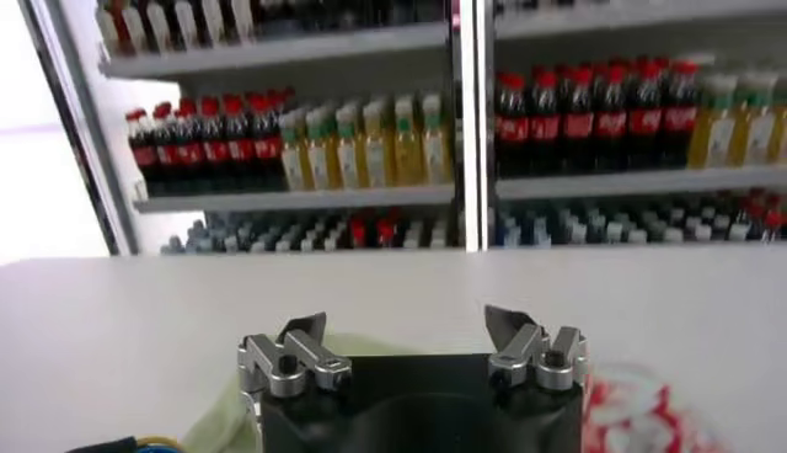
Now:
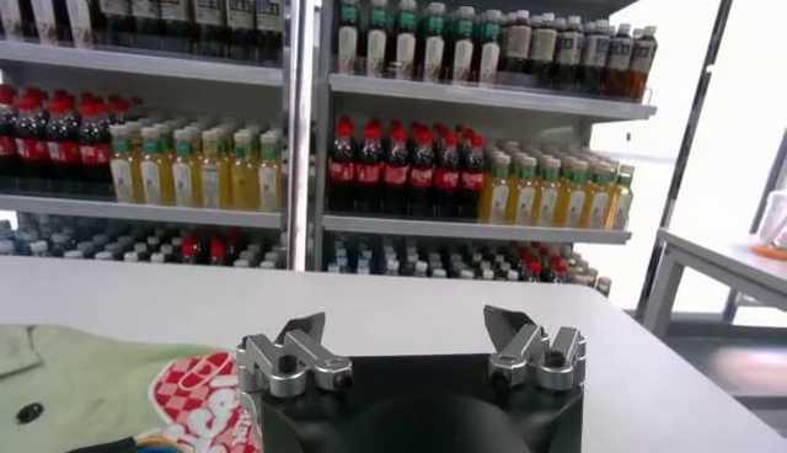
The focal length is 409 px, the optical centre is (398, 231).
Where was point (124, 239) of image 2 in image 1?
[295, 228]
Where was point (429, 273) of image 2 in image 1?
[625, 237]
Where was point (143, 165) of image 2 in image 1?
[310, 152]
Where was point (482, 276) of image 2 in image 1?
[695, 235]
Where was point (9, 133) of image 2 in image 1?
[198, 140]
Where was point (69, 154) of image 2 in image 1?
[246, 151]
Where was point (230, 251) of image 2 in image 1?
[394, 232]
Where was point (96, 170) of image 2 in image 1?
[270, 163]
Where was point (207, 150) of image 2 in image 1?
[369, 128]
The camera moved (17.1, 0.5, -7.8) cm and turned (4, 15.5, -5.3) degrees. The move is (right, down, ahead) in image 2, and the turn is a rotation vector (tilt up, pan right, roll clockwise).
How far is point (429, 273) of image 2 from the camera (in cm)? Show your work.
Match in image 1: (625, 237)
Lens distortion: small
With the camera's turn undone = (625, 237) rotated by (-4, -15.5, 5.3) degrees = (495, 278)
Parallax in x = 495 - 429 = 66 px
Pixels from centre = 495 - 398 = 97 px
Depth = (focal length * move right - pixels from centre * move ahead) / parallax = (409 * 17.1 - 97 * (-7.8)) / 66 = (6993.9 - (-756.6)) / 66 = 7750.5 / 66 = 117.4 cm
